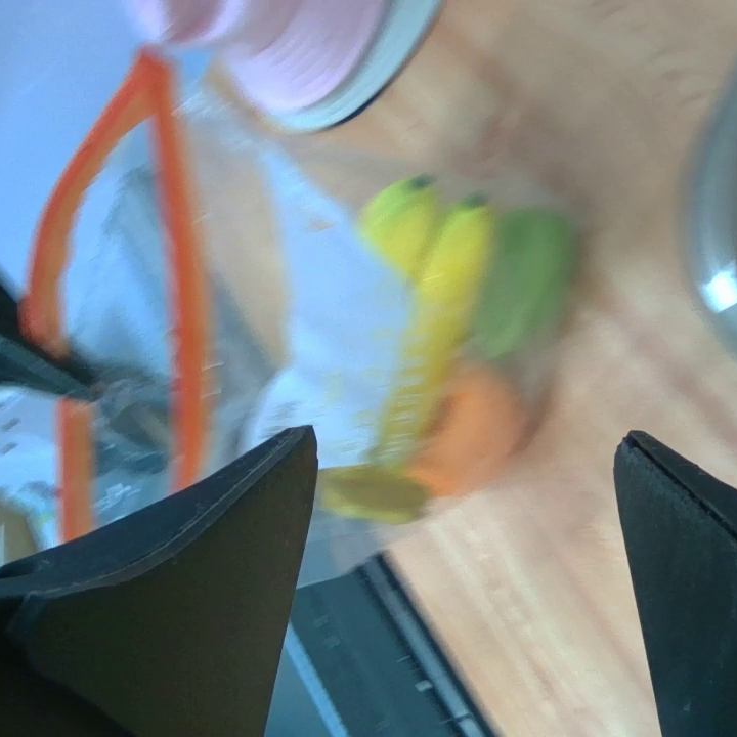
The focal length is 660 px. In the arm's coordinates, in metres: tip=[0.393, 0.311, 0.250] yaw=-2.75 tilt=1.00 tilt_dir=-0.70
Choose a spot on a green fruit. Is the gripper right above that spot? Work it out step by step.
Green fruit: at (528, 279)
Spot straight below the gripper: (734, 384)
Offset right in the image ≈ -0.099 m
Offset up in the image ≈ 0.057 m
Image right, in the arm's axes = (cos(yaw), sin(yaw)) = (cos(-2.75), sin(-2.75)) = (-0.924, -0.382)
Image up, in the arm's axes = (-sin(yaw), cos(yaw)) = (0.382, -0.924)
Move = offset right × image right + offset up × image up = -0.099 × (-0.924, -0.382) + 0.057 × (0.382, -0.924) = (0.113, -0.015) m
Goal = tip + move = (0.393, 0.311) + (0.113, -0.015) = (0.506, 0.296) m
Distance to move = √(0.113² + (-0.015)²) = 0.114 m
Lined up (within 0.02 m)? 0.114 ≥ 0.02, so no
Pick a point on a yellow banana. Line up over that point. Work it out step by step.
Yellow banana: at (401, 213)
Spot straight below the gripper: (734, 384)
Offset right in the image ≈ -0.112 m
Offset up in the image ≈ 0.081 m
Image right, in the arm's axes = (cos(yaw), sin(yaw)) = (cos(-2.75), sin(-2.75)) = (-0.924, -0.382)
Image up, in the arm's axes = (-sin(yaw), cos(yaw)) = (0.382, -0.924)
Move = offset right × image right + offset up × image up = -0.112 × (-0.924, -0.382) + 0.081 × (0.382, -0.924) = (0.134, -0.032) m
Goal = tip + move = (0.393, 0.311) + (0.134, -0.032) = (0.527, 0.279) m
Distance to move = √(0.134² + (-0.032)²) = 0.138 m
Already lined up (within 0.02 m)? 0.138 ≥ 0.02, so no
